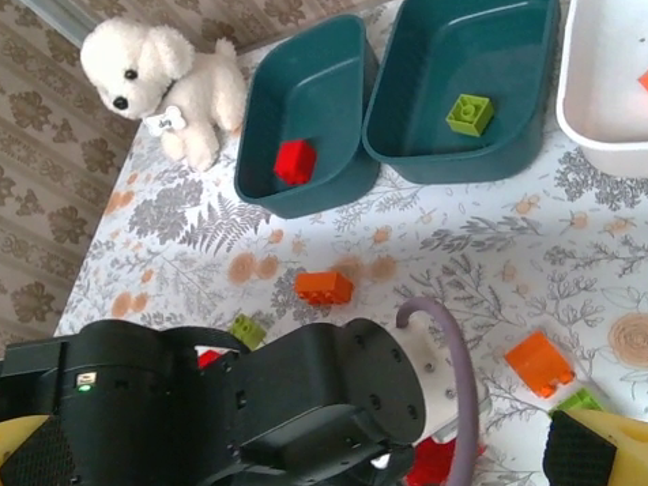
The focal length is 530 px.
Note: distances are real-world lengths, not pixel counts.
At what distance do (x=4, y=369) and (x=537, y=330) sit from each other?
0.36m

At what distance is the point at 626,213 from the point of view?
41.9 cm

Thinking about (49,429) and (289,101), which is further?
(289,101)

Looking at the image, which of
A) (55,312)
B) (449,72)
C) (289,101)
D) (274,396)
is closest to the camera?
(274,396)

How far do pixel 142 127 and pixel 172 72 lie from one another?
304mm

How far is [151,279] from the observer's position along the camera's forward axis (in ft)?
2.34

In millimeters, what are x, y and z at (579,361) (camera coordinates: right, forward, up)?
(185, 391, -86)

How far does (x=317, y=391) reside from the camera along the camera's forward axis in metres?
0.20

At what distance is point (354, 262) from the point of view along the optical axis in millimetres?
542

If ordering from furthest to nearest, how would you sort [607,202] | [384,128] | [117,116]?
[117,116] > [384,128] > [607,202]

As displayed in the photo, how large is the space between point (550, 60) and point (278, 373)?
1.299 feet

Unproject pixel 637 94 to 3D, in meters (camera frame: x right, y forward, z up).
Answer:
(0.264, 0.453, 0.125)

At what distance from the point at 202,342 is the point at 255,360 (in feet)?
0.15

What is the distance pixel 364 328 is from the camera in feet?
0.76

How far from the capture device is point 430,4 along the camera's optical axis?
0.58 metres

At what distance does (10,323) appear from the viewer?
0.80 m

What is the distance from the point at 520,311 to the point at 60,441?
39.5 cm

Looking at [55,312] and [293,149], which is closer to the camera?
[293,149]

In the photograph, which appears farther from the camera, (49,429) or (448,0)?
(448,0)

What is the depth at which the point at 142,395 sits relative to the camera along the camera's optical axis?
0.694ft

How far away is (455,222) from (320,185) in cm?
13.3

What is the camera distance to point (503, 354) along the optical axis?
423 mm

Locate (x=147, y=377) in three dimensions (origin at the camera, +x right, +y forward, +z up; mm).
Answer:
(-73, 218, -56)
